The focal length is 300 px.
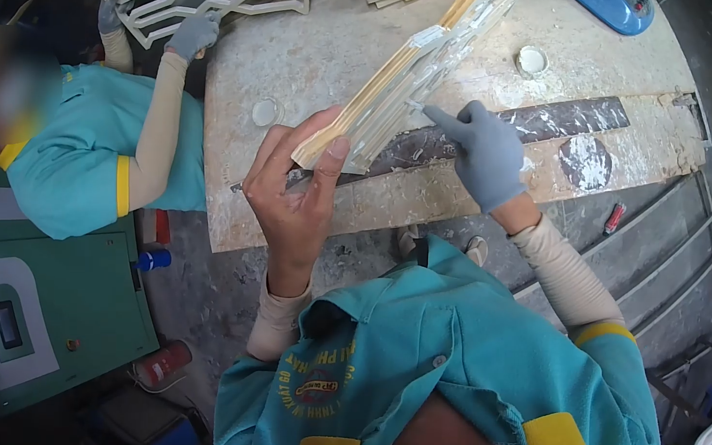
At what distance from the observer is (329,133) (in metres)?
0.22

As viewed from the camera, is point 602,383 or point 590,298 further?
point 590,298

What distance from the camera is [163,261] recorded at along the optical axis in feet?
5.63

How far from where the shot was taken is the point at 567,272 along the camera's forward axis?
286mm

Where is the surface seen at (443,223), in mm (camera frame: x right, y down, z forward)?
(399, 7, 1325)

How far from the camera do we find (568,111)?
429 millimetres

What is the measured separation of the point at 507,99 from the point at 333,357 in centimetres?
50.7

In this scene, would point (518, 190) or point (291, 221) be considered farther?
point (518, 190)

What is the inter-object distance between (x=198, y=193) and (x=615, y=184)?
37.36 inches

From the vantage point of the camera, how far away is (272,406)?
0.664ft

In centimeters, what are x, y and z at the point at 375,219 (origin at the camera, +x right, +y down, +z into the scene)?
(3.5, -0.6, 52.6)

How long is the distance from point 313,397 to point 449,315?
0.14 metres

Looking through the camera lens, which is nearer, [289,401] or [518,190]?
[289,401]

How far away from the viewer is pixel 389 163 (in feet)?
1.73

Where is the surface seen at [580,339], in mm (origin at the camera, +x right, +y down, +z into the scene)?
(269, 151, 269)

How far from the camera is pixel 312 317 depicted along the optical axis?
0.26 metres

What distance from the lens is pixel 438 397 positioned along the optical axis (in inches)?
7.10

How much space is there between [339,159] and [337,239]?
1.25 meters

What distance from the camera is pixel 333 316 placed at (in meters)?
0.25

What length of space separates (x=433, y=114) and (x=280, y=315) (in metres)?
0.29

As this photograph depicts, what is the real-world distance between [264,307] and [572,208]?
1.44 m
